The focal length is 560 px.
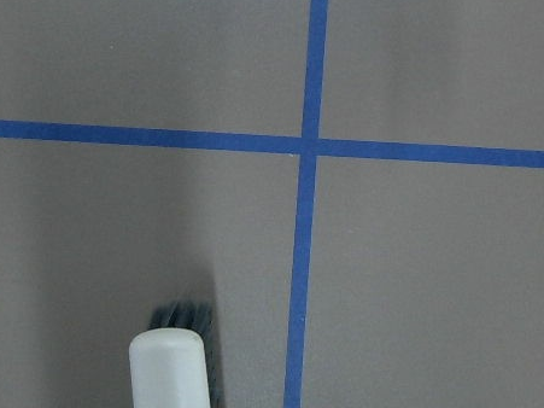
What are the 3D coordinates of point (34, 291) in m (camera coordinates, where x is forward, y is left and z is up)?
(0.333, 0.141, -0.052)

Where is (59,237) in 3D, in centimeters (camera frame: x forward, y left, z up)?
(33.0, 12.5, -2.0)

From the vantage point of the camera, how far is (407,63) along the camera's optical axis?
12.69 inches

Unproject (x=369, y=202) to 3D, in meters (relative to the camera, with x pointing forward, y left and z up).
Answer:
(0.330, -0.058, 0.001)

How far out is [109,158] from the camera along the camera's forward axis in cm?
32.6

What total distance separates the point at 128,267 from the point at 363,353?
0.15m

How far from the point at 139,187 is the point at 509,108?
0.729 ft

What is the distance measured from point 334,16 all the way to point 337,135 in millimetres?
68

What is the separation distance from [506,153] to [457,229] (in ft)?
0.17

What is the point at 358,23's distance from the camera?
32.0 centimetres

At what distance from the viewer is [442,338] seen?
338 millimetres

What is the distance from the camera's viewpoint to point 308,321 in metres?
0.34

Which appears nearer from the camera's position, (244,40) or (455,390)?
(244,40)

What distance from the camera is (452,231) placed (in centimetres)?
33.2

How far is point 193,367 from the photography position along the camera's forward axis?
283 mm

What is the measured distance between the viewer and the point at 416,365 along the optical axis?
13.38 inches

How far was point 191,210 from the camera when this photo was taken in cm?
33.0

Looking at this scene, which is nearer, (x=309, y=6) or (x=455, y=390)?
(x=309, y=6)

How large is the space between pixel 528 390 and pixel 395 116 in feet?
0.61

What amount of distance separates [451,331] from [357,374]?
0.206ft
